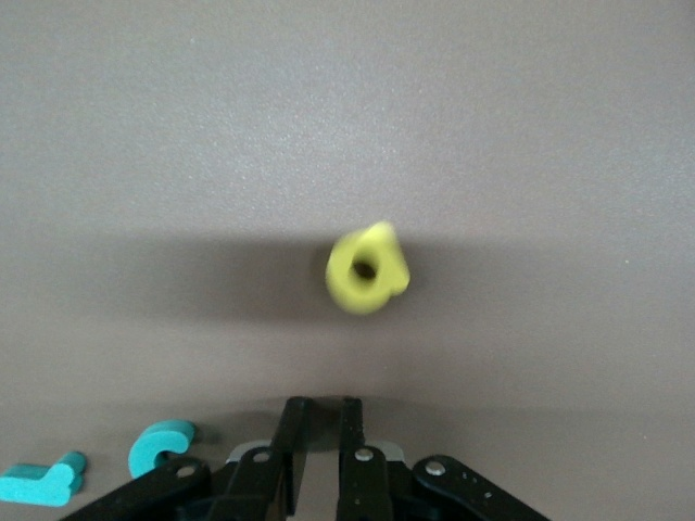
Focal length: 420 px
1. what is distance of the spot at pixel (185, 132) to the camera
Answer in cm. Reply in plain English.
Somewhere near 14.1 cm.
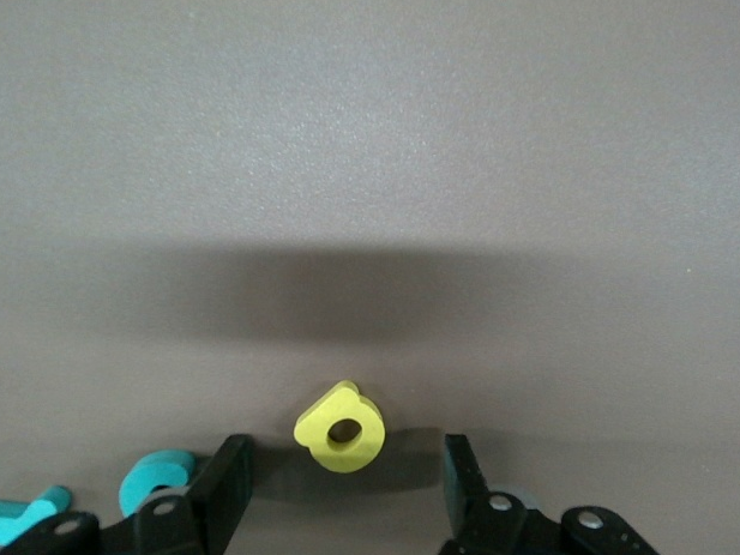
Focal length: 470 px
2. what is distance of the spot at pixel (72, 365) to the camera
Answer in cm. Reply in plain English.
Somewhere near 14.2 cm.
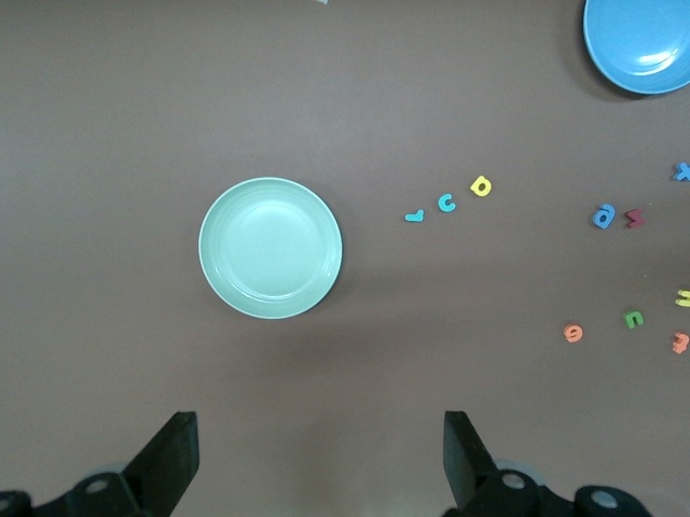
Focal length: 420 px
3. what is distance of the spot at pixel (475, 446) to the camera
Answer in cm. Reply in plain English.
Somewhere near 12.2 cm.
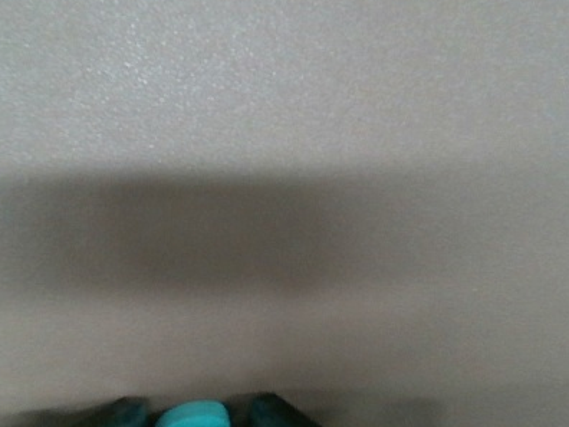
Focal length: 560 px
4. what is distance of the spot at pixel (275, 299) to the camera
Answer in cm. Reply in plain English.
Somewhere near 13.9 cm.
